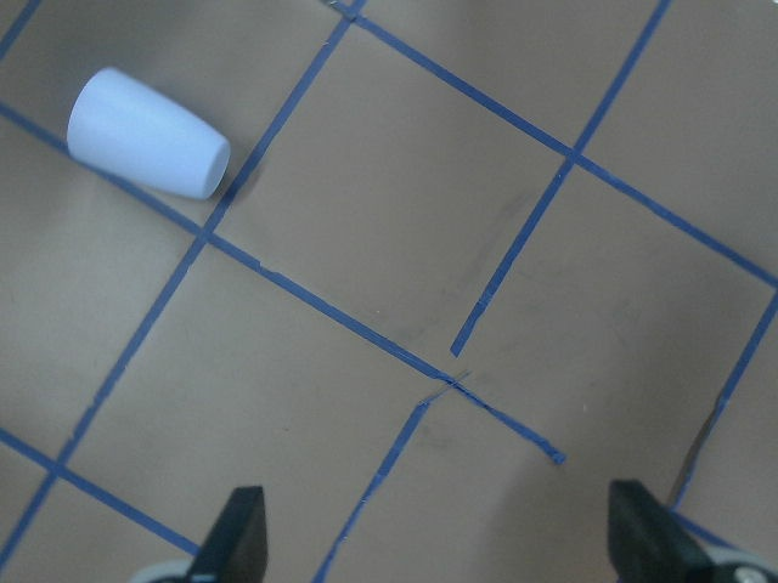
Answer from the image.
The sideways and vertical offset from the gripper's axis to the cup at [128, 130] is 21.6 centimeters left and 15.4 centimeters up.
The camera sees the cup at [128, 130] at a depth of 43.1 centimeters.
